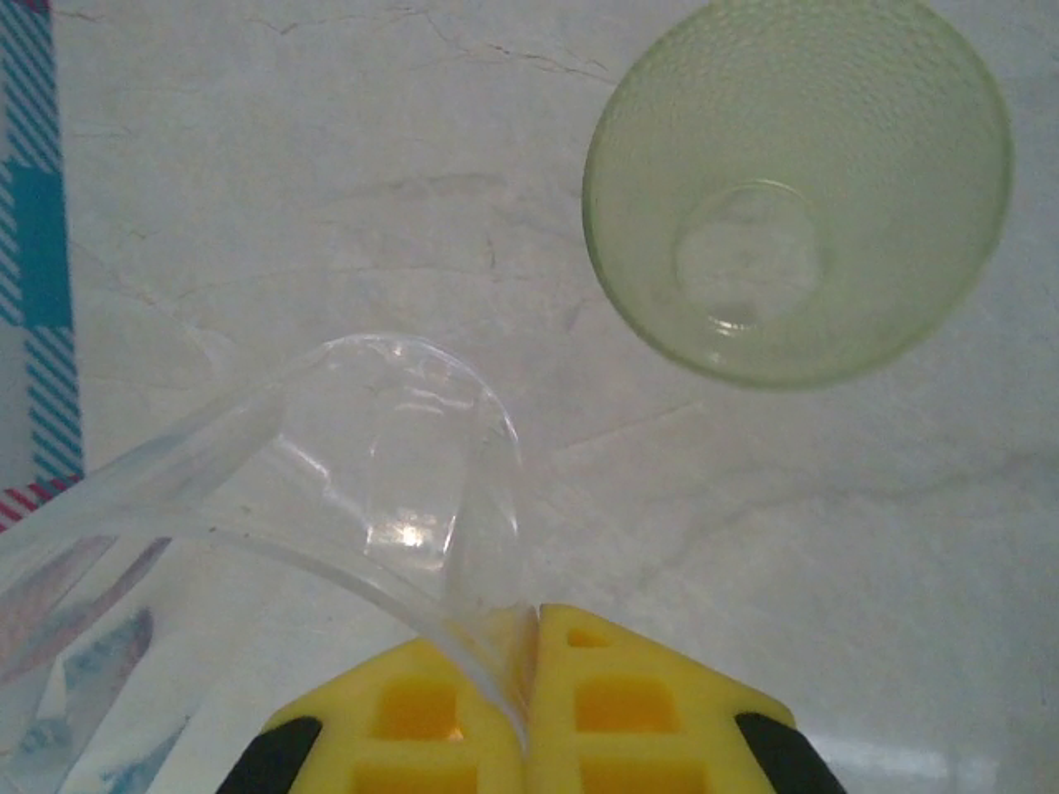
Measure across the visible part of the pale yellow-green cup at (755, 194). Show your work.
Physical span ~ 7.9 cm
Endpoints: (583, 194), (1008, 194)
Apparent span = 1008 - 583 = 425 px
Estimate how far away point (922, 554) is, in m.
0.227
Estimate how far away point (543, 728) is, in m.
0.061
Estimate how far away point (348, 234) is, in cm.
27.9
